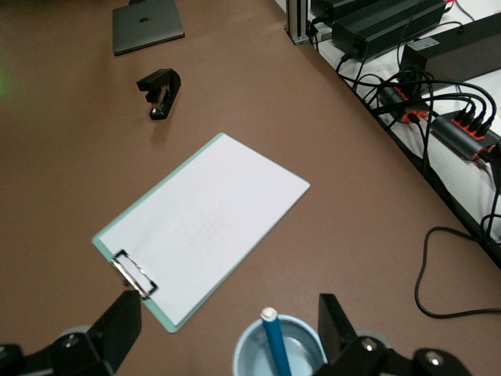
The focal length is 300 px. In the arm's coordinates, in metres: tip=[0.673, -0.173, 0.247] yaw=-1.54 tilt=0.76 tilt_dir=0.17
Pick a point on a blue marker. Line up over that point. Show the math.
Blue marker: at (268, 313)
Spot straight below the gripper: (269, 357)
Gap right in the image ≈ 0.009 m
Gap up in the image ≈ 0.025 m
Image right, in the arm's axes = (cos(yaw), sin(yaw)) = (cos(-1.54), sin(-1.54)) = (0.031, -1.000)
Image up, in the arm's axes = (-sin(yaw), cos(yaw)) = (1.000, 0.031)
Move = gap right * image right + gap up * image up = 0.009 * (0.031, -1.000) + 0.025 * (1.000, 0.031) = (0.025, -0.008) m
Target = tip + move = (0.673, -0.173) + (0.025, -0.008) = (0.698, -0.181) m
Distance to move = sqrt(0.025^2 + (-0.008)^2) = 0.026 m
Lined up before the move (within 0.02 m)? 0.026 >= 0.02, so no
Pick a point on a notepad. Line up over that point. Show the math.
Notepad: at (183, 236)
Spot straight below the gripper: (269, 357)
Gap right in the image ≈ -0.131 m
Gap up in the image ≈ 0.176 m
Image right, in the arm's axes = (cos(yaw), sin(yaw)) = (cos(-1.54), sin(-1.54)) = (0.031, -1.000)
Image up, in the arm's axes = (-sin(yaw), cos(yaw)) = (1.000, 0.031)
Move = gap right * image right + gap up * image up = -0.131 * (0.031, -1.000) + 0.176 * (1.000, 0.031) = (0.172, 0.136) m
Target = tip + move = (0.673, -0.173) + (0.172, 0.136) = (0.845, -0.037) m
Distance to move = sqrt(0.172^2 + 0.136^2) = 0.219 m
Lined up before the move (within 0.02 m)? 0.219 >= 0.02, so no
